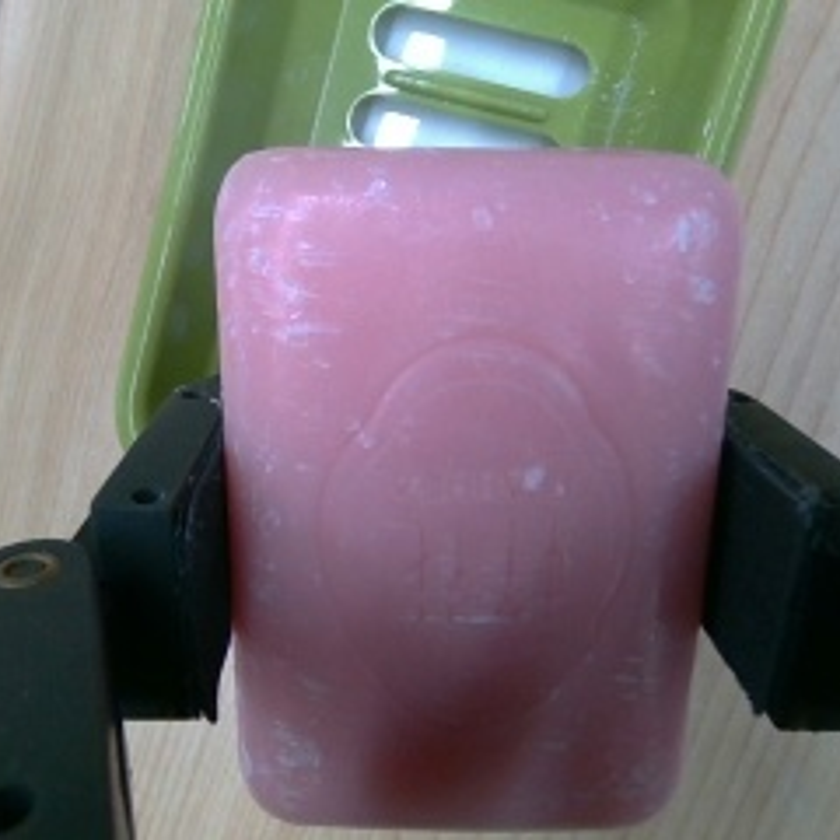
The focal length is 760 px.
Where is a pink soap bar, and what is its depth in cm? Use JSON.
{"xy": [477, 295], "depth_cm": 7.6}
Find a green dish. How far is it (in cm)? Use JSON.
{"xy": [320, 71], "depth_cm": 15.0}
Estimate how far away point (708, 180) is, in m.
0.08
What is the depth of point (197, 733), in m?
0.19
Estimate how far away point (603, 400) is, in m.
0.08
